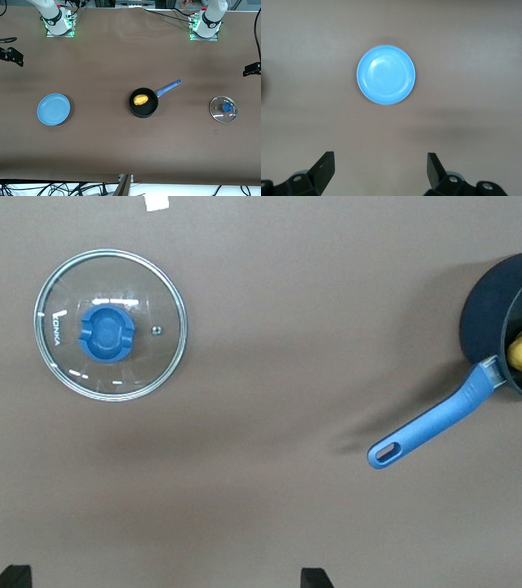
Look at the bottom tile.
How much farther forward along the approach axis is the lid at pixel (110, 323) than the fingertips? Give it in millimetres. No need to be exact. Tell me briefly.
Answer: Close to 321 mm.
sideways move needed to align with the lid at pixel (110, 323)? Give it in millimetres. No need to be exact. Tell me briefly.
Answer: About 80 mm to the left.
